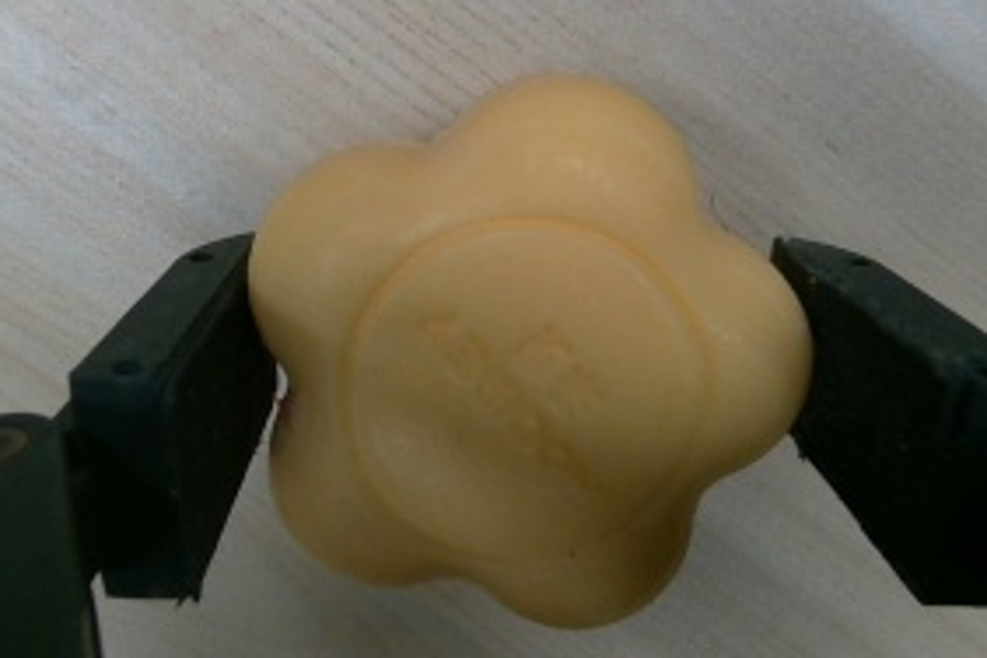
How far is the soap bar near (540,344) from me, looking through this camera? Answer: 7.0 cm from the camera.
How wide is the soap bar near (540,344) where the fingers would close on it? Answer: Something like 5.7 cm.
